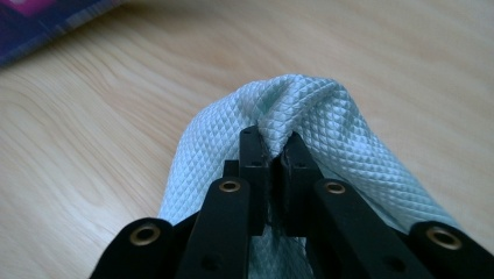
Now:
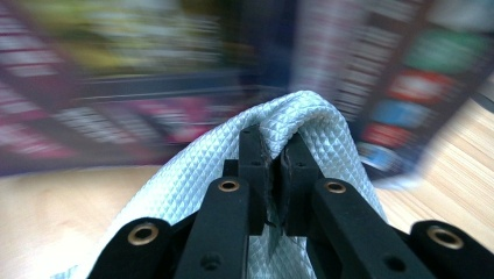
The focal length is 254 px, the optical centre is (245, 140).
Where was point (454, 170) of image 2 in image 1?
out of view
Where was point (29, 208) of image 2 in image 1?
out of view
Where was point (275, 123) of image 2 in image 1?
moved
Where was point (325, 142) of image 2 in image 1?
moved
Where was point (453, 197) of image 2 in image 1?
[355, 11]
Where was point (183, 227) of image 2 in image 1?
on the gripper
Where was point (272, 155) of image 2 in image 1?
moved
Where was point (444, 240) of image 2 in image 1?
on the gripper
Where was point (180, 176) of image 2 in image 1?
moved
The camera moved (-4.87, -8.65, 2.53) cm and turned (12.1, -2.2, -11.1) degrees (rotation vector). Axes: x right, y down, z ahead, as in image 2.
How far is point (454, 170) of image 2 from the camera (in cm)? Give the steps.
In image 1: out of view, so can't triangulate
Estimated depth ~ 21.0 cm
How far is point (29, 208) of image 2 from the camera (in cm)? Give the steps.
In image 1: out of view, so can't triangulate
Estimated depth ~ 16.9 cm
